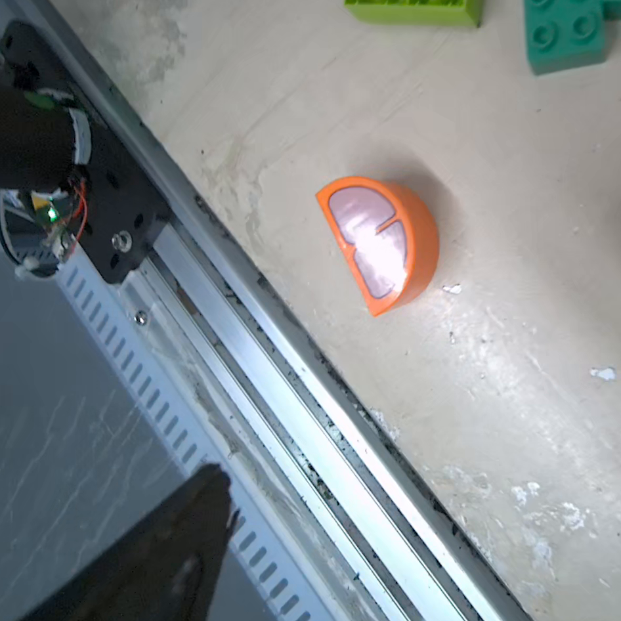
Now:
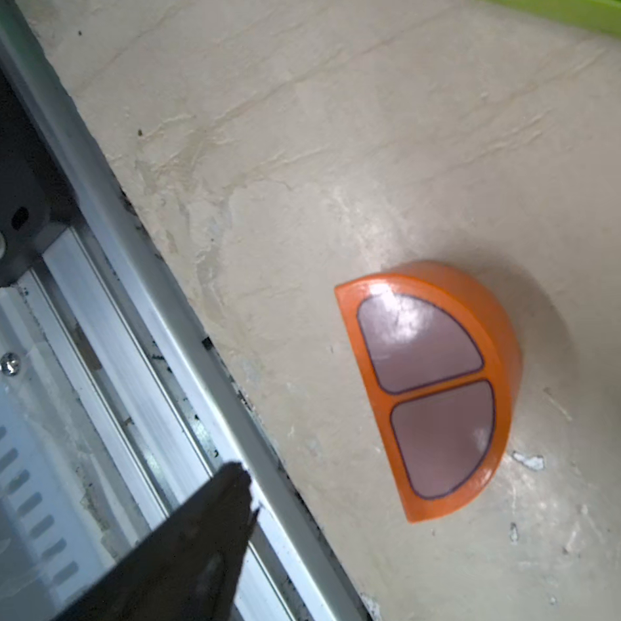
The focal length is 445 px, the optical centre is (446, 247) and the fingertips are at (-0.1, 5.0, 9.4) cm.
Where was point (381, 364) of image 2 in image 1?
[345, 229]
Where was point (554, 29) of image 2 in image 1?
[418, 31]
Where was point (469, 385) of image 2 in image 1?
[390, 225]
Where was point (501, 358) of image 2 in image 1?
[404, 207]
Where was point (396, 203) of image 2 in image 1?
[352, 153]
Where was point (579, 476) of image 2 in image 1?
[481, 289]
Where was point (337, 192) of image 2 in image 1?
[319, 155]
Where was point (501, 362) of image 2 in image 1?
[404, 209]
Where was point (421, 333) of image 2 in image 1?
[362, 205]
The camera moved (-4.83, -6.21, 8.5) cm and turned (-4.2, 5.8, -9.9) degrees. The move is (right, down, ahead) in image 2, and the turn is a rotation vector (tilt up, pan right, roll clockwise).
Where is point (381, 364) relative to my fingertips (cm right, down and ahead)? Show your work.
In image 1: (345, 229)
Lens distortion: small
With the camera's turn undone = (345, 229) rotated by (4.2, -5.8, 9.9) degrees = (303, 174)
Disparity in y = 174 - 364 = -190 px
Pixels from centre = 174 - 247 = -73 px
Depth = (focal length × move down - pixels from centre × move ahead) / disparity = (445 × (-6.21) - (-73) × 8.5) / (-190) = (-2763.45 - (-620.5)) / (-190) = -2142.95 / (-190) = 11.3 cm
Right of the camera ≈ -1.7 cm
Down from the camera ≈ 2.8 cm
Offset = (right, down, depth) - fingertips = (-1.7, 2.8, 11.3) - (-0.1, 5.0, 9.4) = (-1.6, -2.2, 1.9) cm
Between the fingers? no
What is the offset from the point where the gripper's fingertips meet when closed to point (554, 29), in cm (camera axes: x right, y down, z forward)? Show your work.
In image 1: (418, 31)
Lens distortion: small
With the camera's turn undone = (418, 31) rotated by (4.2, -5.8, 9.9) degrees = (413, -18)
Disparity in x = 413 - 554 = -141 px
Pixels from centre = 413 - 446 = -33 px
Depth = (focal length × move right - pixels from centre × move ahead) / disparity = (445 × (-4.83) - (-33) × 8.5) / (-141) = (-2149.35 - (-280.5)) / (-141) = -1868.85 / (-141) = 13.3 cm
Right of the camera ≈ 3.2 cm
Down from the camera ≈ -6.1 cm
Offset = (right, down, depth) - fingertips = (3.2, -6.1, 13.3) - (-0.1, 5.0, 9.4) = (3.3, -11.1, 3.9) cm
Between the fingers? no
